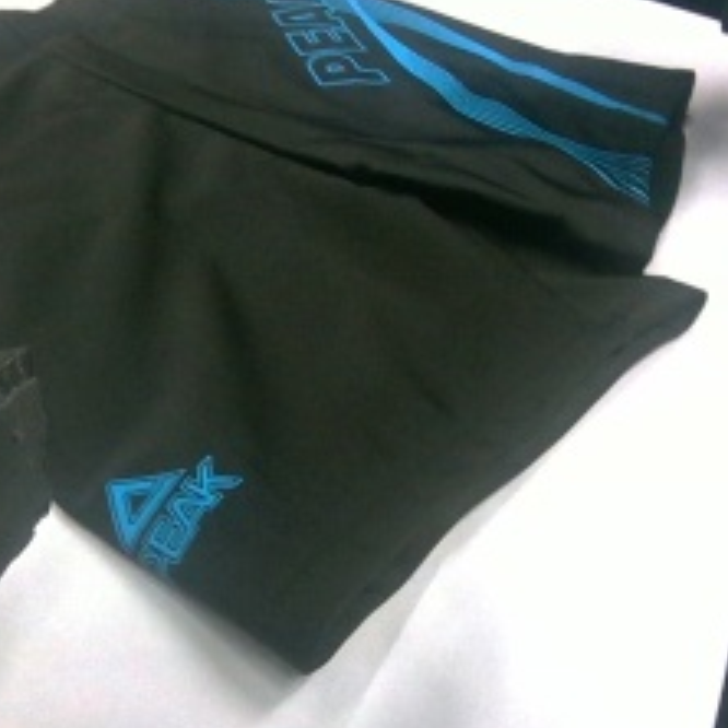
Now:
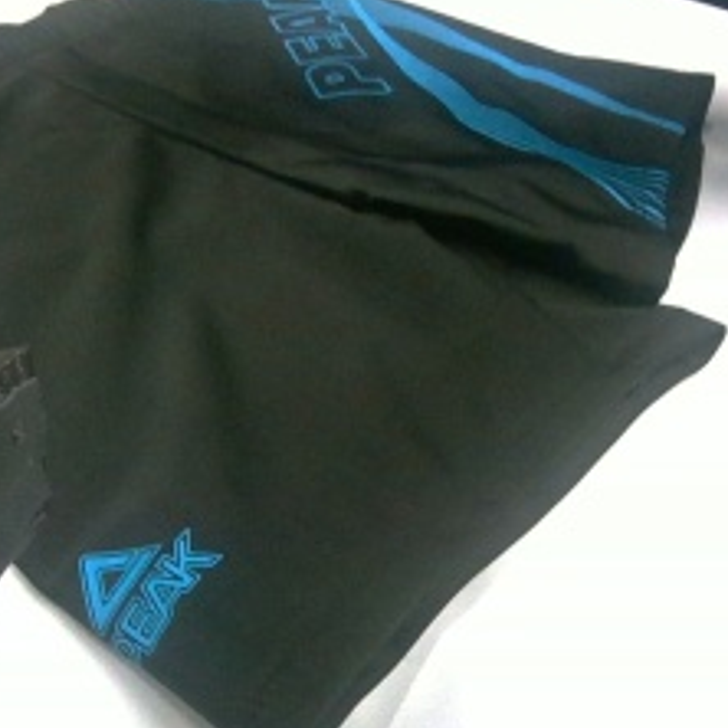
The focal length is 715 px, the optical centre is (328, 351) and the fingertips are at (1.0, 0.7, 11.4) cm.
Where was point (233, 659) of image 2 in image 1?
[254, 566]
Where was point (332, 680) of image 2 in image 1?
[348, 585]
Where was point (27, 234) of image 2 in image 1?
[47, 200]
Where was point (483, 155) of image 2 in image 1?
[479, 139]
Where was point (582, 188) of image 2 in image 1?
[571, 169]
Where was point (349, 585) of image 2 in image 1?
[360, 507]
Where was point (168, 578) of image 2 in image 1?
[193, 498]
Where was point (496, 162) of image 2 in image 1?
[491, 144]
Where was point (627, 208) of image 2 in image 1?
[615, 188]
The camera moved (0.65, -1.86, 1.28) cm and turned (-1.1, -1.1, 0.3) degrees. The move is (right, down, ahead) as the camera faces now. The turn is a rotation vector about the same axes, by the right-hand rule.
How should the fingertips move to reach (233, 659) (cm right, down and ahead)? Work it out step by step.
Match in image 1: (254, 566)
Lens distortion: small
Corrected for the turn = (254, 566) rotated by (1.1, 1.1, -0.3) degrees = (269, 551)
Shift in y = 551 - 659 = -108 px
Pixels from centre = 551 - 351 = 200 px
Depth = (focal length * move down - pixels from centre * move ahead) / shift = (715 * (-1.86) - 200 * 1.28) / (-108) = (-1329.9 - 256) / (-108) = -1585.9 / (-108) = 14.7 cm
Right of the camera = (x - centre x) * depth / focal length = (233 - 328) * 14.7 / 715 = -2.0 cm
Down from the camera = (y - centre y) * depth / focal length = (659 - 351) * 14.7 / 715 = 6.3 cm
Offset = (right, down, depth) - fingertips = (-2.0, 6.3, 14.7) - (1.0, 0.7, 11.4) = (-3.0, 5.6, 3.3) cm
Between the fingers? no
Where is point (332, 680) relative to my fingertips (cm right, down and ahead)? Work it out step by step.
Match in image 1: (348, 585)
Lens distortion: small
Corrected for the turn = (348, 585) rotated by (1.1, 1.1, -0.3) degrees = (363, 570)
Shift in y = 570 - 680 = -110 px
Pixels from centre = 570 - 351 = 219 px
Depth = (focal length * move down - pixels from centre * move ahead) / shift = (715 * (-1.86) - 219 * 1.28) / (-110) = (-1329.9 - 280.32) / (-110) = -1610.22 / (-110) = 14.6 cm
Right of the camera = (x - centre x) * depth / focal length = (332 - 328) * 14.6 / 715 = 0.1 cm
Down from the camera = (y - centre y) * depth / focal length = (680 - 351) * 14.6 / 715 = 6.7 cm
Offset = (right, down, depth) - fingertips = (0.1, 6.7, 14.6) - (1.0, 0.7, 11.4) = (-0.9, 6.0, 3.2) cm
Between the fingers? no
